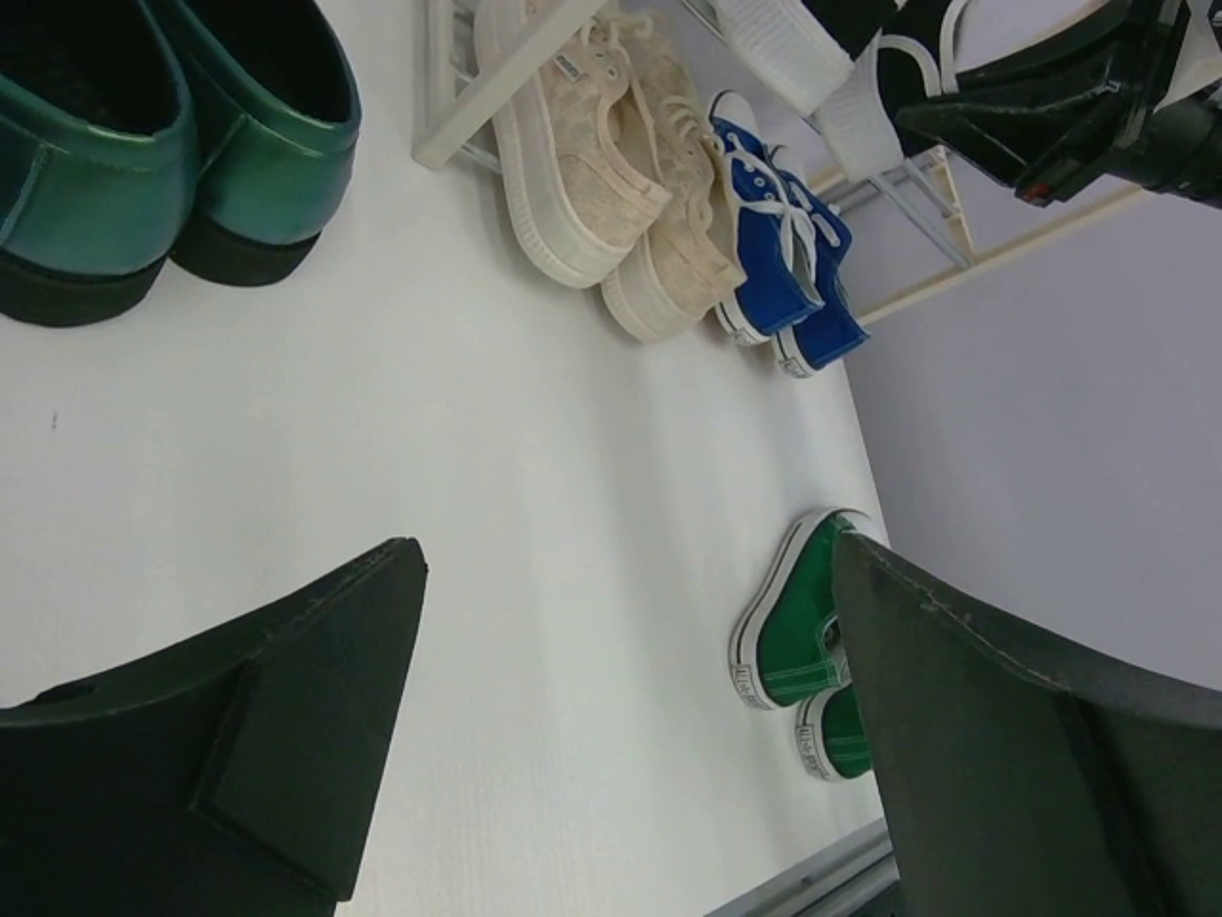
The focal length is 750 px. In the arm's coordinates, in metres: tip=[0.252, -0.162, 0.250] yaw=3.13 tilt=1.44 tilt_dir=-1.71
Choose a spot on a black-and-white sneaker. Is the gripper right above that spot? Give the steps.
Black-and-white sneaker: at (804, 46)
Going straight down, the gripper lands at: (203, 711)
Gap right in the picture ≈ 0.119 m
Gap up in the picture ≈ 0.305 m
Picture right, in the arm's axes = (cos(yaw), sin(yaw)) = (cos(3.13), sin(3.13)) = (-1.000, 0.012)
Picture up, in the arm's axes = (-sin(yaw), cos(yaw)) = (-0.012, -1.000)
Move = gap right × picture right + gap up × picture up = 0.119 × (-1.000, 0.012) + 0.305 × (-0.012, -1.000) = (-0.123, -0.304) m
Target = tip + move = (0.252, -0.162) + (-0.123, -0.304) = (0.129, -0.466) m
Length of the move = √((-0.123)² + (-0.304)²) = 0.328 m
Lined up (within 0.02 m)? 0.328 ≥ 0.02, so no
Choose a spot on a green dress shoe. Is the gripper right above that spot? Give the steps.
Green dress shoe: at (100, 151)
Going straight down, the gripper lands at: (203, 711)
Gap right in the picture ≈ -0.107 m
Gap up in the picture ≈ 0.147 m
Picture right, in the arm's axes = (cos(yaw), sin(yaw)) = (cos(3.13), sin(3.13)) = (-1.000, 0.012)
Picture up, in the arm's axes = (-sin(yaw), cos(yaw)) = (-0.012, -1.000)
Move = gap right × picture right + gap up × picture up = -0.107 × (-1.000, 0.012) + 0.147 × (-0.012, -1.000) = (0.105, -0.148) m
Target = tip + move = (0.252, -0.162) + (0.105, -0.148) = (0.357, -0.310) m
Length of the move = √(0.105² + (-0.148)²) = 0.181 m
Lined up (within 0.02 m)? 0.181 ≥ 0.02, so no
